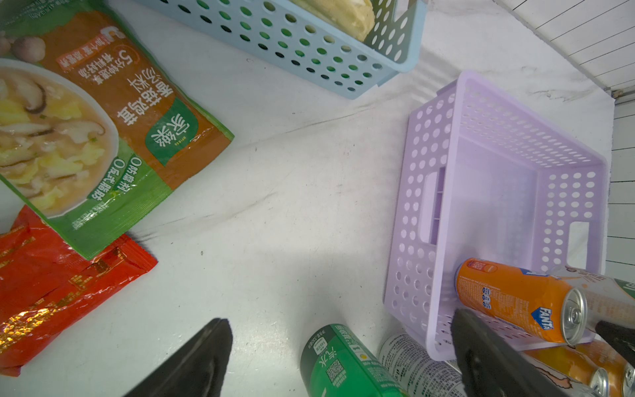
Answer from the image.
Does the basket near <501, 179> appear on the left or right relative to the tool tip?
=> In this image, the basket near <501, 179> sits on the gripper's right.
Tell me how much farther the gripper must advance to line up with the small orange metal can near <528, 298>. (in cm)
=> Looking down the gripper's axis, the fingertips are behind the small orange metal can near <528, 298> by 10.0 cm.
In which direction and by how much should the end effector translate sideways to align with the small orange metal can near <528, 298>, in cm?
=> The lateral move that lines the hand up with the small orange metal can near <528, 298> is 20.6 cm to the right.
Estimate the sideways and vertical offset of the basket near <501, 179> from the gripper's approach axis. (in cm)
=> Aligning the claw with the basket near <501, 179> in the gripper's frame takes 27.9 cm to the right and 4.8 cm down.
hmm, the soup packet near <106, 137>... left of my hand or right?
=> Horizontally, the soup packet near <106, 137> is offset from the gripper to the left.
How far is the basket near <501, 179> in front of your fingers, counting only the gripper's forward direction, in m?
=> Along the tool axis, the basket near <501, 179> sits beyond the tool tip by 0.273 m.
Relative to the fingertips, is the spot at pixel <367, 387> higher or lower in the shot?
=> In the shot, the spot at pixel <367, 387> appears lower than the fingertips.
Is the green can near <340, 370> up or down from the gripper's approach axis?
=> In the gripper's own frame, the vertical direction toward the green can near <340, 370> is down.
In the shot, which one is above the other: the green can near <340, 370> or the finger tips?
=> The finger tips appear above the green can near <340, 370> in the shot.
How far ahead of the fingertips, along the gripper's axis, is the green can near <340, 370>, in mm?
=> The gripper's remaining advance to be level with the green can near <340, 370> is 40 mm.
